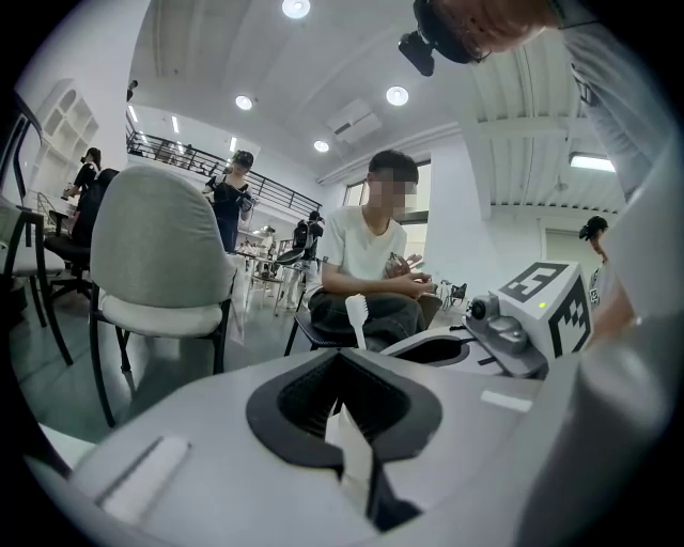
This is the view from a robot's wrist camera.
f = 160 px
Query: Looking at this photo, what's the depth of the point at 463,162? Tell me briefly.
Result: Approximately 2.66 m.
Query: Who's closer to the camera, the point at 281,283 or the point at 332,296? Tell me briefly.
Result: Going with the point at 332,296.
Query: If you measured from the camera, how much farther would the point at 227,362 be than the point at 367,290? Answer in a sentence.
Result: It's 0.34 m farther away.
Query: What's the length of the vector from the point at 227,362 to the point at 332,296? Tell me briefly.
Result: Best guess: 0.96 m.
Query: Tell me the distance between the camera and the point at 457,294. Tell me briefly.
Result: Maybe 2.12 m.
